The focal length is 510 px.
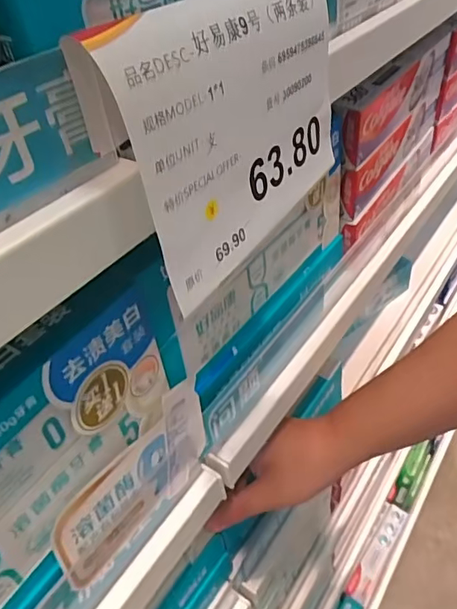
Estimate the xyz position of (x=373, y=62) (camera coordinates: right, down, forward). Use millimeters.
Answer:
(94, -156, 310)

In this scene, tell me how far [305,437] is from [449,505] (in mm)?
1138

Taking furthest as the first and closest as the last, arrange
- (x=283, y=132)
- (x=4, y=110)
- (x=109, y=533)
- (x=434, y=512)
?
(x=434, y=512) > (x=109, y=533) > (x=283, y=132) > (x=4, y=110)

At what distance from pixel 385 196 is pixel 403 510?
0.858m

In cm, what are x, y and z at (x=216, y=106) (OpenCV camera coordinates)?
(-0.5, -7.8, 19.4)

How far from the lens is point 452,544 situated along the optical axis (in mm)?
1286

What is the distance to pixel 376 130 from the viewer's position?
407mm

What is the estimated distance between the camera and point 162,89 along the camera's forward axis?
17.0 centimetres

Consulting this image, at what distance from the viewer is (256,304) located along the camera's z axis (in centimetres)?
37.4

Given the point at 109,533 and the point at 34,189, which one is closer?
the point at 34,189

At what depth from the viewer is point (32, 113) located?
16.0 cm

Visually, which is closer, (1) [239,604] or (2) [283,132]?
(2) [283,132]

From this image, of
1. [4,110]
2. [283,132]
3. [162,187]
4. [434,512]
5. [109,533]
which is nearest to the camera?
[4,110]

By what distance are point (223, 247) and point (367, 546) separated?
100.5cm

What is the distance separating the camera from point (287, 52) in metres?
0.218

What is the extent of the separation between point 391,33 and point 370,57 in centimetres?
3.4

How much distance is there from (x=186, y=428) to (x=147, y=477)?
35 millimetres

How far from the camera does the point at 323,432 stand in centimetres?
42.8

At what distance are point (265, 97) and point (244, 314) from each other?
17.7cm

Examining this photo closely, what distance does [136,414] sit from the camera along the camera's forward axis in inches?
11.29

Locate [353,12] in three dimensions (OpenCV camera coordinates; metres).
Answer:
(0.078, -0.184, 0.298)

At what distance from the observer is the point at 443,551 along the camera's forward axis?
127.9cm

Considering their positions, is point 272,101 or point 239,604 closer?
point 272,101
